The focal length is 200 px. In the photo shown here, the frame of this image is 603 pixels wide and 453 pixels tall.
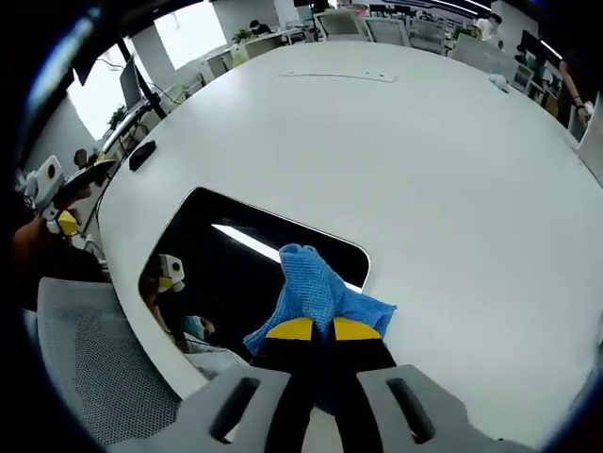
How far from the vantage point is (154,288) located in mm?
163

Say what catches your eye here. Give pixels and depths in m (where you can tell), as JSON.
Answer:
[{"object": "blue cleaning cloth", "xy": [315, 294], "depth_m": 0.101}, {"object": "large white table", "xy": [396, 160], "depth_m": 0.187}, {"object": "flat strip", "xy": [336, 74], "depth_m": 0.342}, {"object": "dark rectangular mirror", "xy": [235, 269]}, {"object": "grey mesh chair", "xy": [94, 377]}]

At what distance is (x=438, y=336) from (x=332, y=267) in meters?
0.099

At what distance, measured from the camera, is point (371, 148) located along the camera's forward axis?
201 mm

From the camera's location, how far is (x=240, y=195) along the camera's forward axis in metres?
0.200

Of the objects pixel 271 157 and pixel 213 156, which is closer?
pixel 271 157

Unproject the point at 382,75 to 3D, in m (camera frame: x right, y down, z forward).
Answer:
(0.158, -0.336, 0.316)

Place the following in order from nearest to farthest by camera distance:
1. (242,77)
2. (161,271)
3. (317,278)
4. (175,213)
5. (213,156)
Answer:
(317,278) → (161,271) → (175,213) → (213,156) → (242,77)

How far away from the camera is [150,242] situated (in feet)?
0.663

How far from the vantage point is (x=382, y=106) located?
24.5 cm

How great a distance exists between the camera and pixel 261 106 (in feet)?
1.013

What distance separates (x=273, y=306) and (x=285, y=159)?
0.156 meters

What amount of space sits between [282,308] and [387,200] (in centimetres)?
12.5

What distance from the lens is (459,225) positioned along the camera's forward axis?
0.142 meters

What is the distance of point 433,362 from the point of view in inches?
3.83

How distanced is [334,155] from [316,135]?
4.7cm

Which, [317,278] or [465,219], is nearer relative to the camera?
[317,278]

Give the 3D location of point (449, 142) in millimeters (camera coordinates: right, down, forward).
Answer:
(178, -110, 191)
